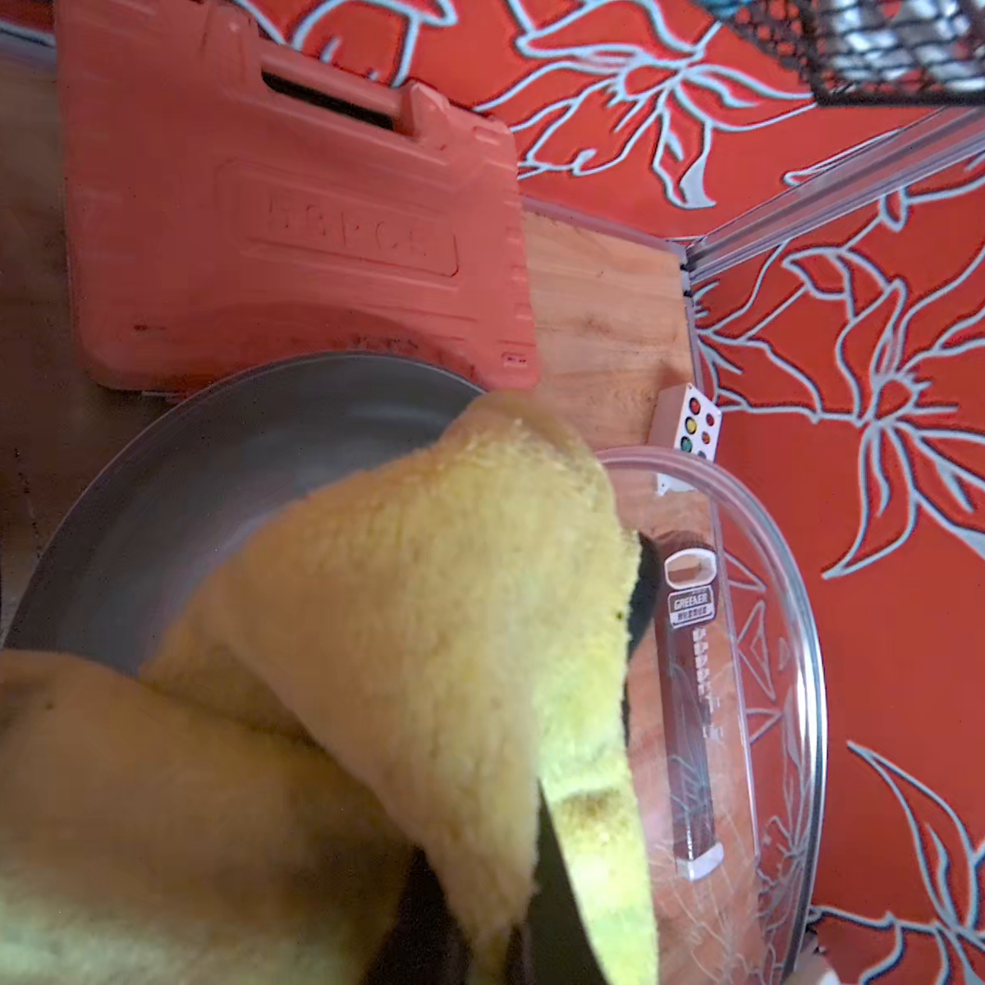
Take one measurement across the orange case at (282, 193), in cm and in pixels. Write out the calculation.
Real span: about 26.7 cm
Edges: (65, 195), (517, 192)
Span in pixels = sqrt((517 - 65)^2 + (195 - 192)^2) = 452 px
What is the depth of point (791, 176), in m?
0.540
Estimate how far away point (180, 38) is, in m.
0.275
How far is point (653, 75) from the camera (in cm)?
39.3
